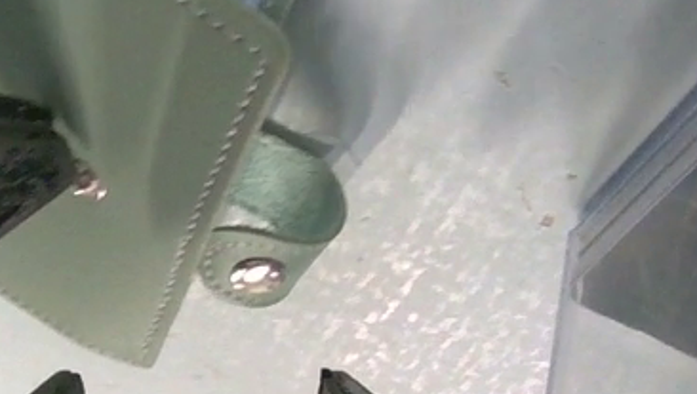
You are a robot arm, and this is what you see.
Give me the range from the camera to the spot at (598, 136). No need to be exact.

15 centimetres

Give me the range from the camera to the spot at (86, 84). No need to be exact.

13 centimetres

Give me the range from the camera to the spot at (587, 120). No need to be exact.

15 centimetres

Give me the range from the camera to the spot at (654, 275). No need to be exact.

14 centimetres

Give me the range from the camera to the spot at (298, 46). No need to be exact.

15 centimetres

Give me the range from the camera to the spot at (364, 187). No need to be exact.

16 centimetres

